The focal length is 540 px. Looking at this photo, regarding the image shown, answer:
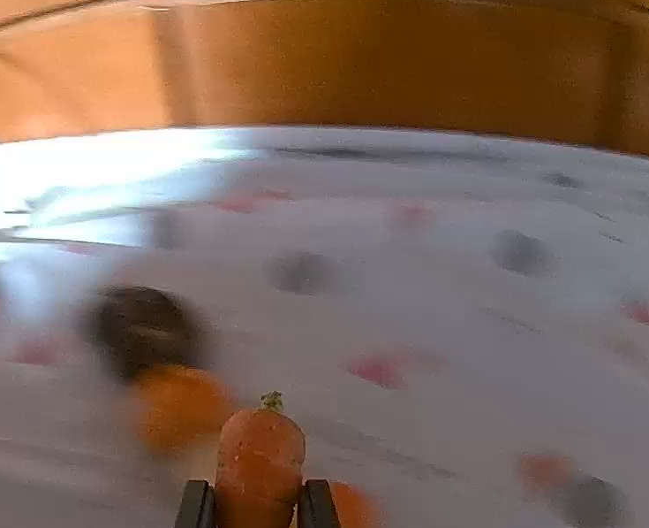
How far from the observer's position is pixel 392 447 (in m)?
0.22

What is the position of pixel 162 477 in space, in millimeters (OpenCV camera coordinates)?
(-66, 86, 203)

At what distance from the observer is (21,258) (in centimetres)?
32.5

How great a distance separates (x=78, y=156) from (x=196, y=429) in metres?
0.35

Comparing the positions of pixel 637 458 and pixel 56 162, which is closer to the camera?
pixel 637 458

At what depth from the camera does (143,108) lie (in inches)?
18.69

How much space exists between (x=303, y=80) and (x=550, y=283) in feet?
0.88

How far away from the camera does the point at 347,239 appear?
1.096ft

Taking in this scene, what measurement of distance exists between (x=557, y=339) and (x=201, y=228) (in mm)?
225

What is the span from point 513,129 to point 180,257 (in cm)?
30.8

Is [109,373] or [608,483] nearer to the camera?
[608,483]

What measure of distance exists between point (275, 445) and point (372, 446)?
11.6 cm

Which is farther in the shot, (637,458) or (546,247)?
(546,247)

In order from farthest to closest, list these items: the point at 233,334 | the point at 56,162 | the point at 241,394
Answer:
the point at 56,162 > the point at 233,334 > the point at 241,394

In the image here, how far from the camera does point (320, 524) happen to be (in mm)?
95

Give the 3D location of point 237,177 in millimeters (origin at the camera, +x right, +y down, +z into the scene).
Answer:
(-67, -69, 422)

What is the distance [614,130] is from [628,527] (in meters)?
0.37

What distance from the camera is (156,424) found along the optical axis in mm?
201

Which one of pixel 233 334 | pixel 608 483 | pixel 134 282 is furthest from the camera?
pixel 134 282

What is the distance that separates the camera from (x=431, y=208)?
13.31 inches

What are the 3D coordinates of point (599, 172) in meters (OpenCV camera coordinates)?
(0.239, -0.086, 0.425)

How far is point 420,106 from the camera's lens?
17.90 inches

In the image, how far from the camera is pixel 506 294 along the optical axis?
30.4cm
